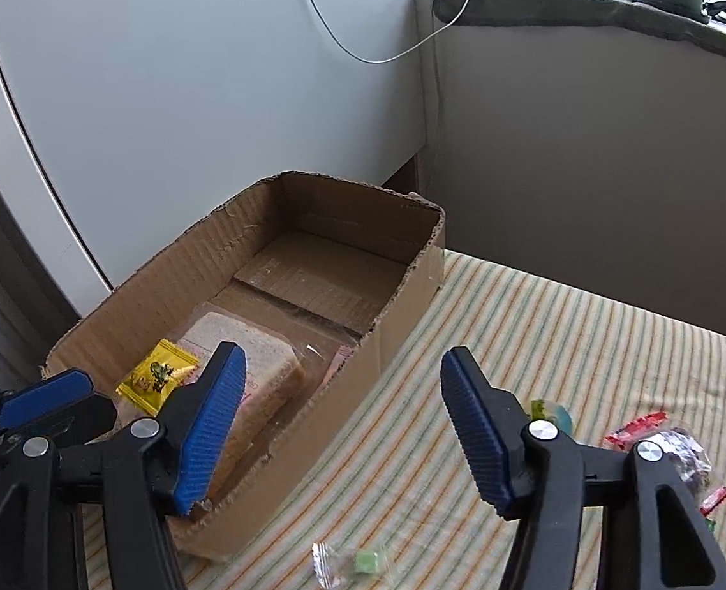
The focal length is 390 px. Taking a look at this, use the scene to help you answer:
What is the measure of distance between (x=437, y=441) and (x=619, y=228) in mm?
599

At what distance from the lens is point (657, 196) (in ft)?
1.680

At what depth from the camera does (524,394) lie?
0.227 m

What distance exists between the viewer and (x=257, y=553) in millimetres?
174

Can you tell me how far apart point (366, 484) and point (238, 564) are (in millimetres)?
86

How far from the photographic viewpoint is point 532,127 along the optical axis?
58.3 centimetres

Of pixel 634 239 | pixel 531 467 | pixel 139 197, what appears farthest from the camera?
pixel 634 239

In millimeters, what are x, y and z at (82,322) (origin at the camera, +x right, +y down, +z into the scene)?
(-192, 25, 222)

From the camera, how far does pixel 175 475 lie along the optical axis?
0.217ft

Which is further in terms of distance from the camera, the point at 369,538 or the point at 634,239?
the point at 634,239

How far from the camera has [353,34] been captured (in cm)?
45.3

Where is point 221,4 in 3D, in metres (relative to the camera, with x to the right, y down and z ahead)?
(-0.134, -0.278, 0.284)

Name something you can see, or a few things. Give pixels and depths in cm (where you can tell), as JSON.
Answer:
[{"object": "small yellow packet", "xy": [156, 375], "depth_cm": 19.6}, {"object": "open cardboard box", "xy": [402, 295], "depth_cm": 21.8}, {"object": "clear-wrapped green candy", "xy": [354, 563]}, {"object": "foil-wrapped sweet", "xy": [689, 455]}, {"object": "green jelly cup", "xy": [552, 413]}]

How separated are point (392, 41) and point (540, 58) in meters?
0.243

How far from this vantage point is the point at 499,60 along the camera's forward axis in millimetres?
535

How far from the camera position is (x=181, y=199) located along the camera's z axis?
34.5cm

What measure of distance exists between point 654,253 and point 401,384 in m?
0.621

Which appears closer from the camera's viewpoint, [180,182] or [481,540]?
[481,540]
